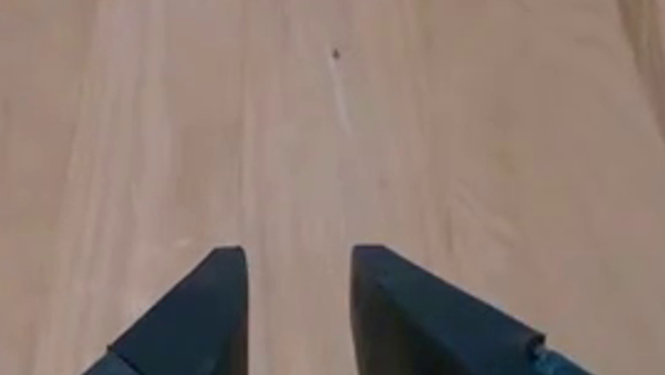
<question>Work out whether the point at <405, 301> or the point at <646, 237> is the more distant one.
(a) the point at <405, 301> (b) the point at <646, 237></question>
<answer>b</answer>
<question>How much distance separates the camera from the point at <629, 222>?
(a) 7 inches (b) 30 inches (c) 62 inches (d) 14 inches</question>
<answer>a</answer>
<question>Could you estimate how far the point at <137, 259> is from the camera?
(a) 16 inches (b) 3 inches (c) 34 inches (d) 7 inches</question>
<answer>d</answer>
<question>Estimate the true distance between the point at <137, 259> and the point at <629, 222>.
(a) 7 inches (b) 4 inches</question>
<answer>b</answer>
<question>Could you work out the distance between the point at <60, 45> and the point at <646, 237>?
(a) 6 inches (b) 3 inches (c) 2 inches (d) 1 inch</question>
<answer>a</answer>
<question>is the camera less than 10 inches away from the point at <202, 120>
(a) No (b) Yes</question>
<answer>b</answer>
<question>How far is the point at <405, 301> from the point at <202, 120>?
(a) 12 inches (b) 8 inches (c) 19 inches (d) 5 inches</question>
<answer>d</answer>
